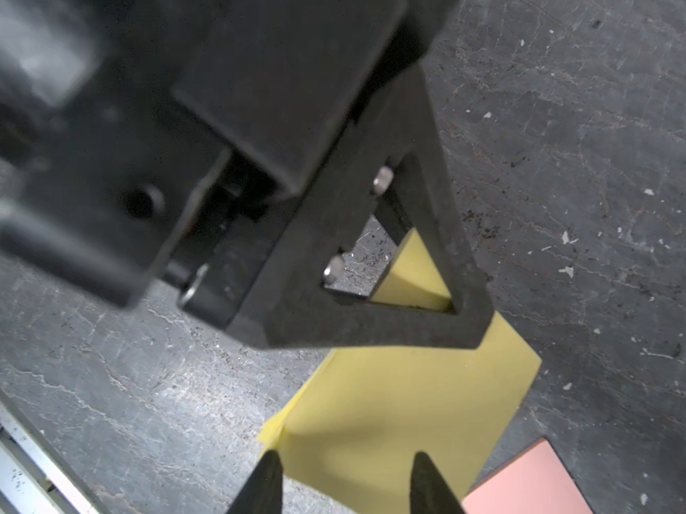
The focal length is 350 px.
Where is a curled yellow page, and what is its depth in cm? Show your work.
Position in the image: (384, 404)
Edge pixels: (331, 496), (498, 315)
Size in the image = √((498 - 331)² + (496 - 315)²) = 246 px
Actual size ≈ 7.5 cm
Distance from the camera = focal length · actual size / size in the image = 350 · 7.5 / 246 = 10.7 cm
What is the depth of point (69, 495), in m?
0.26
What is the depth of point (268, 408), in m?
0.26
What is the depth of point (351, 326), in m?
0.08
